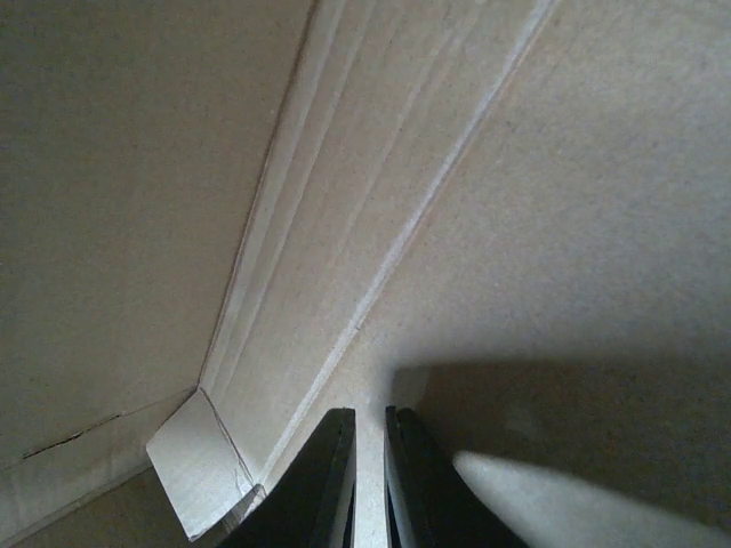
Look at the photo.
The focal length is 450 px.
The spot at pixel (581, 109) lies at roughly 66 millimeters from the camera.
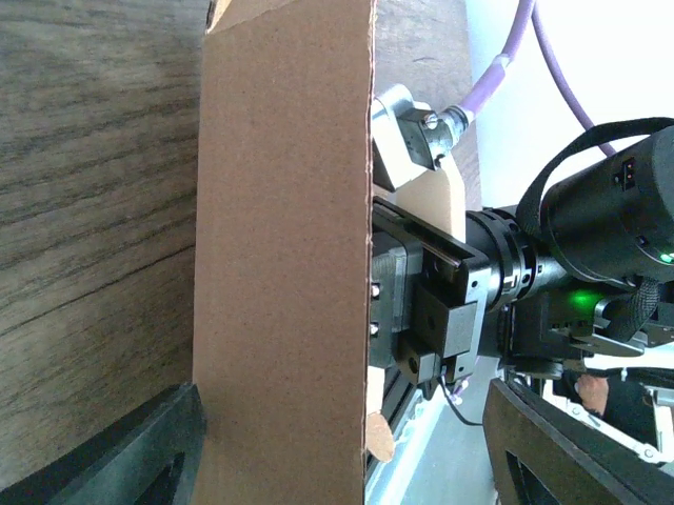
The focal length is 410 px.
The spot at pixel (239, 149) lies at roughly 93 millimeters from the camera.
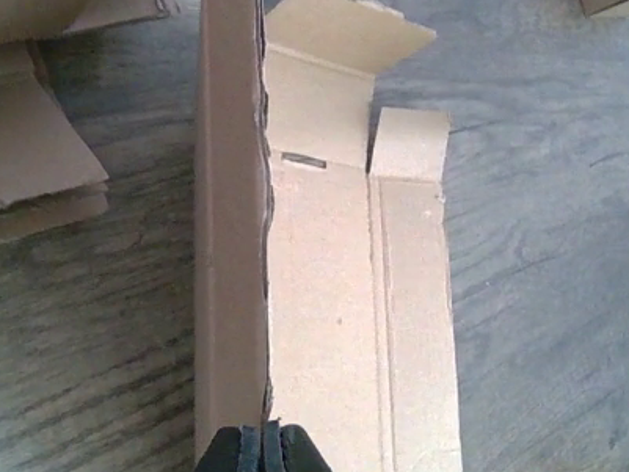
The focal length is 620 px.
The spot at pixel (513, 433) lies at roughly 408 millimeters from the camera.
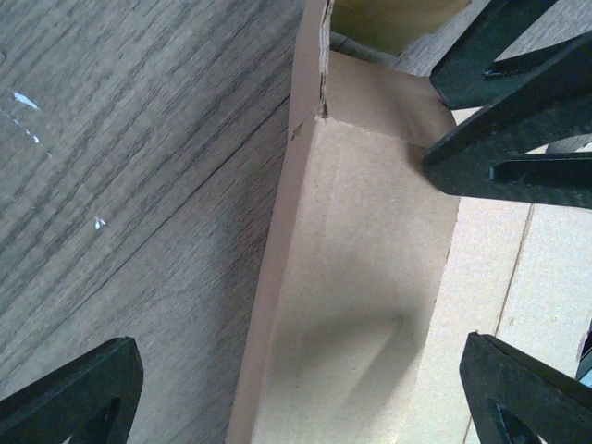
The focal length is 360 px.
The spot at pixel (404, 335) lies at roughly 107 millimeters from the camera.
